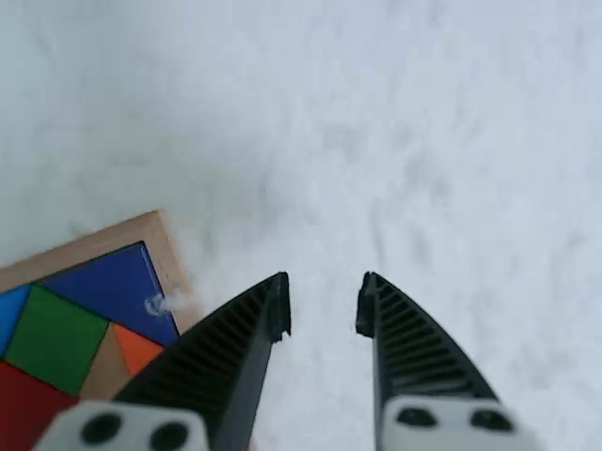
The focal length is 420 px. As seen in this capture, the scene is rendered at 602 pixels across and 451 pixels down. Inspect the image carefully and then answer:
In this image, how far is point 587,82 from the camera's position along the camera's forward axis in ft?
0.544

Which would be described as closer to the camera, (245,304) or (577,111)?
(245,304)

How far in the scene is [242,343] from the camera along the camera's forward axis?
10.3 cm

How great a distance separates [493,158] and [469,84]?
3.0cm

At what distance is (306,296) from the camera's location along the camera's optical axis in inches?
6.91

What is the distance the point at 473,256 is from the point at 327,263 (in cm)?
6.0

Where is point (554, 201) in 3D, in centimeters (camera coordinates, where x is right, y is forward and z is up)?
(9.8, 17.2, 1.0)

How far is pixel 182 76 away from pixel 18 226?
89 mm

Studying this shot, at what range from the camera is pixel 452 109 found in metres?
0.167

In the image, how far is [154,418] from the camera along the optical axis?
0.239 ft

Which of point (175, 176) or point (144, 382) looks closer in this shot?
point (144, 382)

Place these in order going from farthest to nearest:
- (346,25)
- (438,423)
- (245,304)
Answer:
(346,25)
(245,304)
(438,423)

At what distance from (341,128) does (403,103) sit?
26 mm

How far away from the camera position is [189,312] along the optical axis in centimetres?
16.8

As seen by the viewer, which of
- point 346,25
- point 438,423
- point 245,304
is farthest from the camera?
point 346,25

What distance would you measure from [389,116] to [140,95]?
0.097 metres

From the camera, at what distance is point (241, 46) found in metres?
0.162

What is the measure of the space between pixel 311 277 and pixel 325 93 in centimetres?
7.4

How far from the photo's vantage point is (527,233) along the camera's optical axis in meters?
0.173

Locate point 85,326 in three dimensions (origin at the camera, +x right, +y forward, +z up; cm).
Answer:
(-8.8, 16.6, -3.9)

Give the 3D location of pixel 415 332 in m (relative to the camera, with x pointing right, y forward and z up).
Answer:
(0.025, 0.101, -0.025)

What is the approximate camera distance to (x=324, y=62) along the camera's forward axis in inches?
6.44

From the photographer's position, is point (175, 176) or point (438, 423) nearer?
point (438, 423)
